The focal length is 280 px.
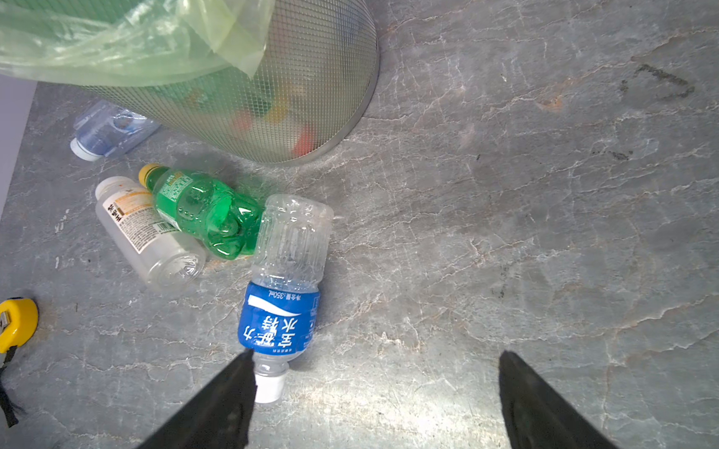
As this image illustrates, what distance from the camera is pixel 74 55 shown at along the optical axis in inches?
4.82

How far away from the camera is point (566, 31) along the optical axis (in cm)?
23.9

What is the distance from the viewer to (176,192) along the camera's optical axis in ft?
0.939

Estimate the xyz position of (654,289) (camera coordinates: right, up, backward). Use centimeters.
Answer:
(22.0, -4.6, -19.9)

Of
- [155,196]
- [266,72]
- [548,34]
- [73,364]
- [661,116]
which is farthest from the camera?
[73,364]

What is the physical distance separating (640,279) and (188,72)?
0.326 meters

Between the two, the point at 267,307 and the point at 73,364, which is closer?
the point at 267,307

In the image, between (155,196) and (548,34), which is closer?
(548,34)

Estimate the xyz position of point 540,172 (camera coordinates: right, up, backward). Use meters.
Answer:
(0.158, 0.042, -0.234)

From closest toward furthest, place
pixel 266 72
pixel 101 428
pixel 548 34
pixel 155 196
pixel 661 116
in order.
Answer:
pixel 266 72 → pixel 661 116 → pixel 548 34 → pixel 155 196 → pixel 101 428

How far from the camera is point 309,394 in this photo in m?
0.280

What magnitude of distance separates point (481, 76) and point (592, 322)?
8.64 inches

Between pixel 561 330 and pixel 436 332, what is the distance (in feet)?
0.315

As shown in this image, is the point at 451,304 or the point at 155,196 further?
the point at 155,196

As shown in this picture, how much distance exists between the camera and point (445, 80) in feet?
0.890

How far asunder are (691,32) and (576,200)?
0.525 feet

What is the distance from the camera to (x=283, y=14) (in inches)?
6.49

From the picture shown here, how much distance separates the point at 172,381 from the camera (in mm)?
336

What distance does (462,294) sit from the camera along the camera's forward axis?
24.4 centimetres

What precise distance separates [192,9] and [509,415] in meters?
0.184

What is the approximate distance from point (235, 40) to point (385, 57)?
0.199 m

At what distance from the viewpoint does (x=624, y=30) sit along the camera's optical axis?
0.732 ft

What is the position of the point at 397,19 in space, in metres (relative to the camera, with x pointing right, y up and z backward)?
(0.043, 0.212, -0.297)
